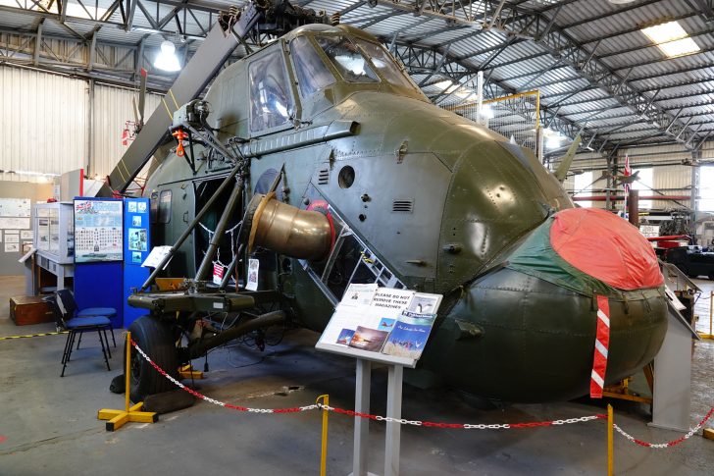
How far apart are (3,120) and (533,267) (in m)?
21.3

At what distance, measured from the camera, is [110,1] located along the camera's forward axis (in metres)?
16.4

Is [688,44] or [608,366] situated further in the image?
[688,44]

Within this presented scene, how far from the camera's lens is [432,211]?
13.0 ft

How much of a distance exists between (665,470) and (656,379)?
4.22 feet

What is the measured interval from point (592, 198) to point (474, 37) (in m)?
8.95

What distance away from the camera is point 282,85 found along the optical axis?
580 centimetres

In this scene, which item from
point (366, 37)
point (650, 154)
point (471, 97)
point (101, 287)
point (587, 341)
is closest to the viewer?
point (587, 341)

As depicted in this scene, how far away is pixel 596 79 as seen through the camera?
72.6ft

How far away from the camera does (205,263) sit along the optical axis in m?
5.65

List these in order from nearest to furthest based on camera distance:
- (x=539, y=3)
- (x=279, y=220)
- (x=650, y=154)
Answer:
(x=279, y=220)
(x=539, y=3)
(x=650, y=154)

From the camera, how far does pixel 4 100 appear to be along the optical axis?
60.7ft

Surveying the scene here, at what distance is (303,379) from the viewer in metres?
6.50

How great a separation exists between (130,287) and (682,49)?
71.0 feet

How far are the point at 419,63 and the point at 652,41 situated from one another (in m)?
9.09

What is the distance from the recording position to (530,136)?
2511 cm

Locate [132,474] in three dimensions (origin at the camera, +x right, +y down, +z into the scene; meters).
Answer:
(-1.79, 1.89, 3.97)

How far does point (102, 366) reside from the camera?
697 centimetres

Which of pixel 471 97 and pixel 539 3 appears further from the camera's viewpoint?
pixel 471 97

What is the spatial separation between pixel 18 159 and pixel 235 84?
54.3 ft

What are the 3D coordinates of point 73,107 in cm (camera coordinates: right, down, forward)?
(-1147, -527, 2006)

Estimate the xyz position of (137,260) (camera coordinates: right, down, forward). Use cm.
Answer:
(-403, 42, 914)

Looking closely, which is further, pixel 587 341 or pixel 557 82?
pixel 557 82
